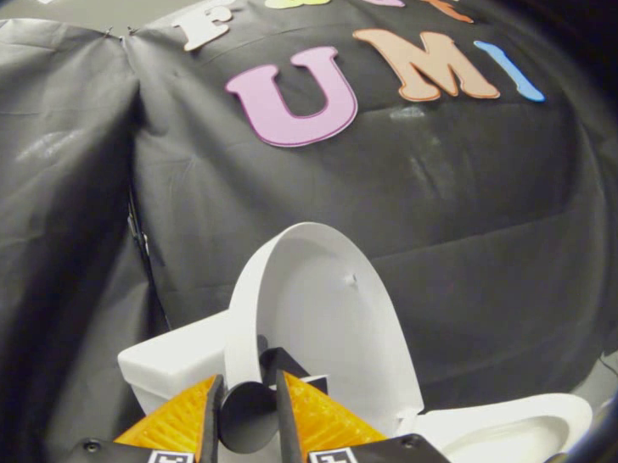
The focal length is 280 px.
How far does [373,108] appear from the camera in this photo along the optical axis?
0.57 metres

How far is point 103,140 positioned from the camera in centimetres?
50.1

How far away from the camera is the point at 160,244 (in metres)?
0.62

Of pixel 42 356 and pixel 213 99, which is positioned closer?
pixel 42 356

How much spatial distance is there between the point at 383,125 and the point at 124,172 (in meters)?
0.63

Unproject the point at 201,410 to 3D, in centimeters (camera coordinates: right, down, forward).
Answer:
(-4.1, 8.3, 8.4)

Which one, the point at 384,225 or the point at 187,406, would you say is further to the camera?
the point at 384,225

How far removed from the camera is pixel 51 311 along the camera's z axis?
29.9cm

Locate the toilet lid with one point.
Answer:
[330, 319]

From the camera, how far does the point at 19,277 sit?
25.4 centimetres

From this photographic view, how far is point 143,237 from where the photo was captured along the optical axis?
595 mm

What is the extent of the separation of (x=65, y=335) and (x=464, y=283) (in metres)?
0.81

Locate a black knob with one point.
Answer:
(249, 417)

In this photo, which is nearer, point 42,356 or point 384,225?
point 42,356

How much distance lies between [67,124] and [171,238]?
442 mm

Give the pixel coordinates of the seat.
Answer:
(512, 437)

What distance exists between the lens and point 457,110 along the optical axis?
54.0 centimetres

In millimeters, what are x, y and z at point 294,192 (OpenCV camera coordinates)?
(-28, -97, 602)

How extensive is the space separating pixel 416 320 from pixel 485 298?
18.9cm

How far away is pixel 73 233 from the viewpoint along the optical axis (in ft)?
1.30
